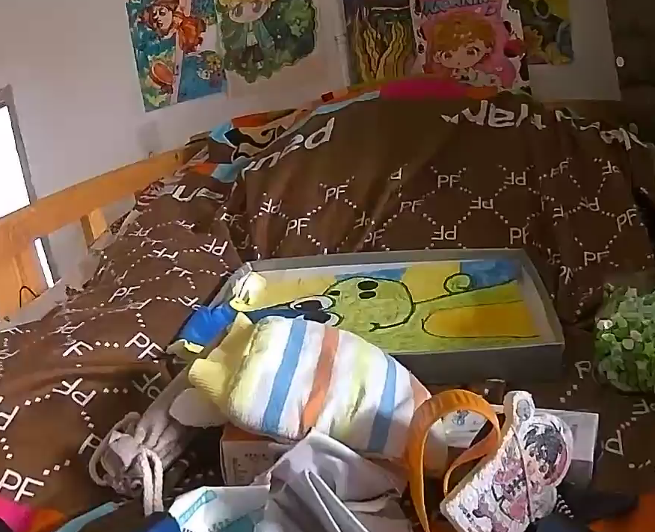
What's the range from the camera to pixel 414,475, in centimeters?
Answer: 30.1 centimeters
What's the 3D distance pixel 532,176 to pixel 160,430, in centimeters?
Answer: 62.3 centimeters
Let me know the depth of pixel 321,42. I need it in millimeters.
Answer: 1291 millimeters
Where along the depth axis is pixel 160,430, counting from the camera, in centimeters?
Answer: 35.5 centimeters
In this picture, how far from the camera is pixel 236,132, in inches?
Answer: 48.5 inches
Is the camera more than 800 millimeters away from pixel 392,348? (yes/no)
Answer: No
